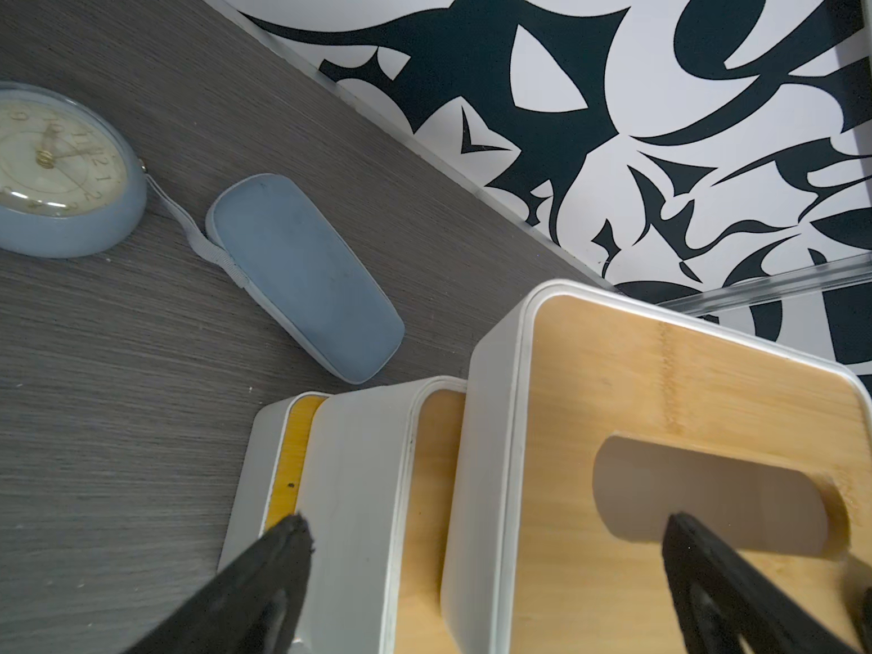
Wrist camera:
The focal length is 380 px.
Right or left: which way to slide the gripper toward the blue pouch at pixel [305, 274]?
Should be left.
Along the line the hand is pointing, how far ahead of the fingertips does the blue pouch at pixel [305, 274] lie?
22.5 centimeters or so.
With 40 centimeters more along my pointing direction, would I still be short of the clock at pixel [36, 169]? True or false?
false
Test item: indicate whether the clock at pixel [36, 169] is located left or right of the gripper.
My answer: left.
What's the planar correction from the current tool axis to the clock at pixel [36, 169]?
It's 23.8 centimeters left and 6.6 centimeters up.
